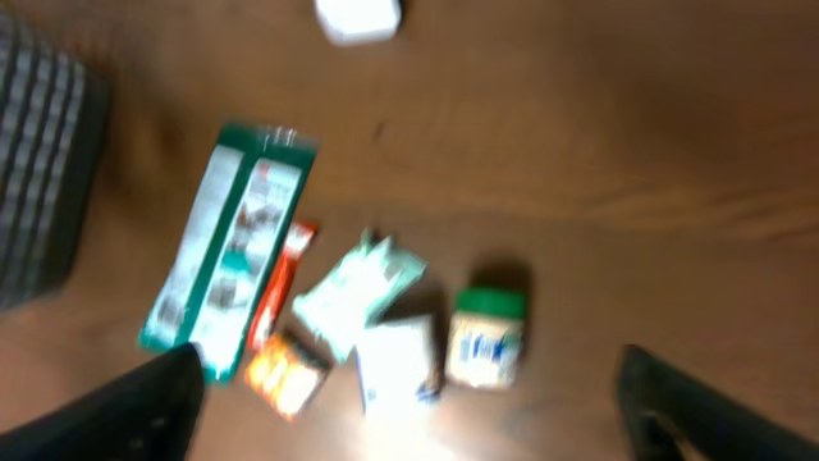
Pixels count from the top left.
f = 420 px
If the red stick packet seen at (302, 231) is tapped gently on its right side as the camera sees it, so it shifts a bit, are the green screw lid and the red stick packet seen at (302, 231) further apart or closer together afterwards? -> Further apart.
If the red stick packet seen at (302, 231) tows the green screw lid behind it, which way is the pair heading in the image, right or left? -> Left.
